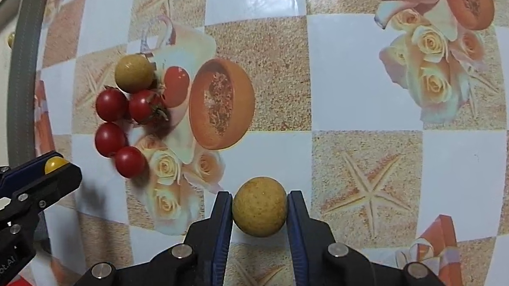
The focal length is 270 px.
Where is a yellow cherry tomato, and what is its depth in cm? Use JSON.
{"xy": [55, 163], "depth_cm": 14.2}
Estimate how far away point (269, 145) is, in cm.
14.7
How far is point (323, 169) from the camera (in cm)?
14.0
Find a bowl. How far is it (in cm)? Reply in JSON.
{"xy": [222, 96], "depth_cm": 15.4}
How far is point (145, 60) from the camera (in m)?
0.15
